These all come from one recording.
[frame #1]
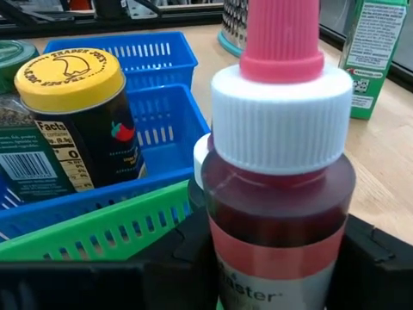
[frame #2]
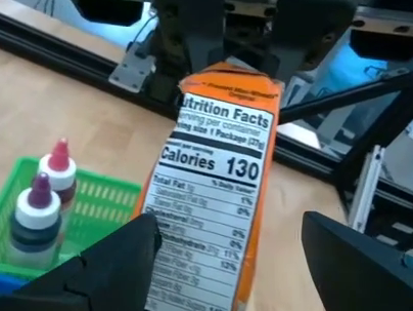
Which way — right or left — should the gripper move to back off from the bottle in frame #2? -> Right.
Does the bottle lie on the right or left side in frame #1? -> Right.
